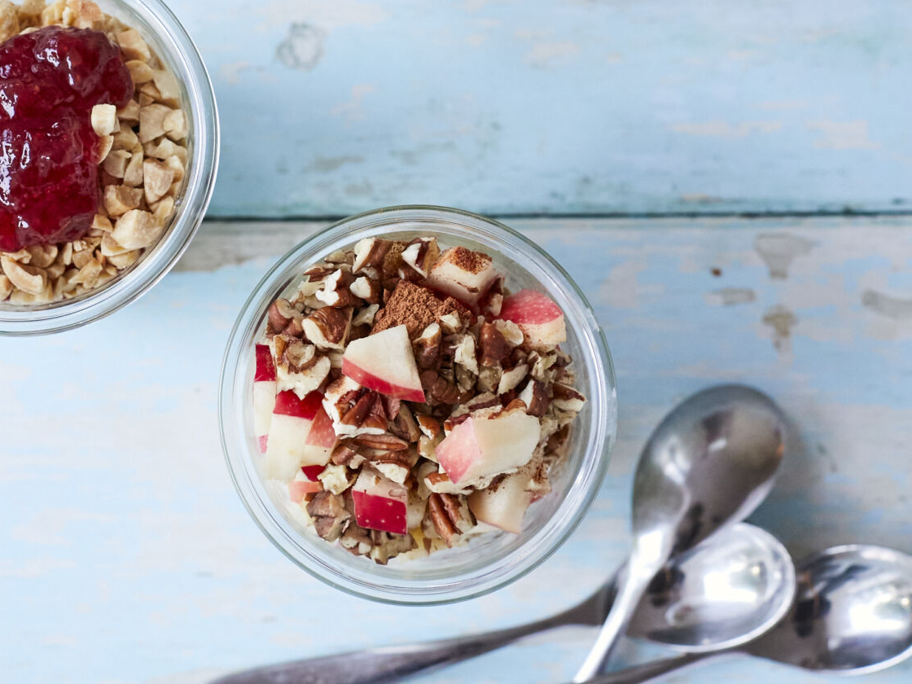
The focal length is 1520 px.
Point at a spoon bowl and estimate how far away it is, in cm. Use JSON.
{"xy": [719, 593], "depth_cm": 36.2}
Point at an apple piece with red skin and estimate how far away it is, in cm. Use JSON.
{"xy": [488, 445], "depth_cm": 29.5}
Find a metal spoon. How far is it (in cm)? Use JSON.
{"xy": [409, 658], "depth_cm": 36.2}
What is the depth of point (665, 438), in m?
0.365
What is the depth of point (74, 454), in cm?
37.0
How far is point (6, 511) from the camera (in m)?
0.370
